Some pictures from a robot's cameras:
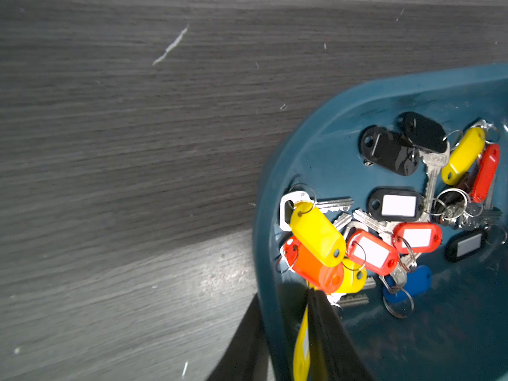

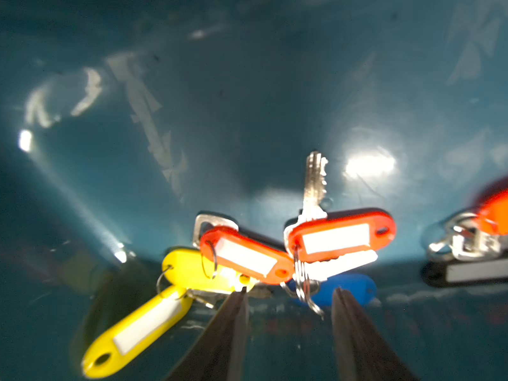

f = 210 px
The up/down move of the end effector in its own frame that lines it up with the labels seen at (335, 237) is 17 mm up.
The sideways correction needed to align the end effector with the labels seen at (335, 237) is 26 mm right.
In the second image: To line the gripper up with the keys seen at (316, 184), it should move 15 mm right and 45 mm up.
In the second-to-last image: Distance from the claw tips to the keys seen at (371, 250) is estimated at 71 mm.
